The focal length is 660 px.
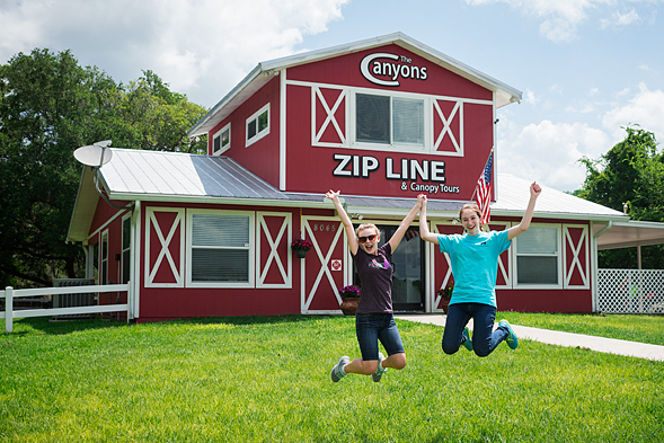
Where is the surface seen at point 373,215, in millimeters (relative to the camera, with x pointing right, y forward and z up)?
(1024, 16181, 138)

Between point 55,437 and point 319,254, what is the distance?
1064cm

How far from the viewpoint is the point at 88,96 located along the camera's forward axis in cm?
3064

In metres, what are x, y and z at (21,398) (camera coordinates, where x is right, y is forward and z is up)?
(-3.28, 7.09, -1.87)

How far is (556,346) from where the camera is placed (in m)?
9.79

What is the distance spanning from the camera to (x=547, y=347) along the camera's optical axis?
9689mm

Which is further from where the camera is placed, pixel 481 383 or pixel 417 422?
pixel 481 383

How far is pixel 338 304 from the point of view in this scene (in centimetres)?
1609

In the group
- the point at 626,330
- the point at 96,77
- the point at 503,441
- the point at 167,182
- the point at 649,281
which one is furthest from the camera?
the point at 96,77

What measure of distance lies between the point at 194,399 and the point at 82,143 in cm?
2413

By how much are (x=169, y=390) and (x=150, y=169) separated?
10402 mm

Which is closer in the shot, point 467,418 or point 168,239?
point 467,418

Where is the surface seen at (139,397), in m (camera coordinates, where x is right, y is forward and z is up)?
(-2.00, 6.91, -1.83)

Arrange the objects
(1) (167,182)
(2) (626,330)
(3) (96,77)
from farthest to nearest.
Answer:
1. (3) (96,77)
2. (1) (167,182)
3. (2) (626,330)

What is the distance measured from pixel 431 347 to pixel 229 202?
6746 millimetres

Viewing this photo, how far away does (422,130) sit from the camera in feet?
56.6

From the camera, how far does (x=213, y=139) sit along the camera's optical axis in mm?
22837

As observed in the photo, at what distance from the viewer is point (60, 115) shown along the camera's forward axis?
98.9ft

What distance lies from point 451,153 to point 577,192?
3692cm

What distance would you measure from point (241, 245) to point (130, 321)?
2975 millimetres

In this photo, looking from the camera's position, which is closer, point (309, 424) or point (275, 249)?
point (309, 424)

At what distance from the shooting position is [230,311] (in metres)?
15.3

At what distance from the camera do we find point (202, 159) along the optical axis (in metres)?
19.2
